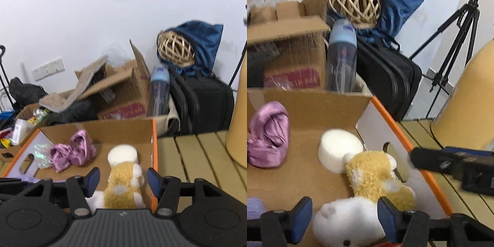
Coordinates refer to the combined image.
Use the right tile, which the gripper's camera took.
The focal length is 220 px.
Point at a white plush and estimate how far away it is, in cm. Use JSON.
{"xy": [346, 223], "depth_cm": 19.0}
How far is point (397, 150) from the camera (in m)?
0.286
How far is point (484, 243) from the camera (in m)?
0.063
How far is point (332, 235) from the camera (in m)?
0.187
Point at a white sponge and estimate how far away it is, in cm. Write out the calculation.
Location: (339, 146)
Edges: (322, 165), (351, 132)
Apparent size = √((351 - 322)² + (165 - 132)²) = 44 px
Actual size ≈ 6.1 cm
Distance = focal length × actual size / apparent size = 220 × 6.1 / 44 = 30.5 cm
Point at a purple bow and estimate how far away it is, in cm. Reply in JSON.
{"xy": [252, 142], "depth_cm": 24.6}
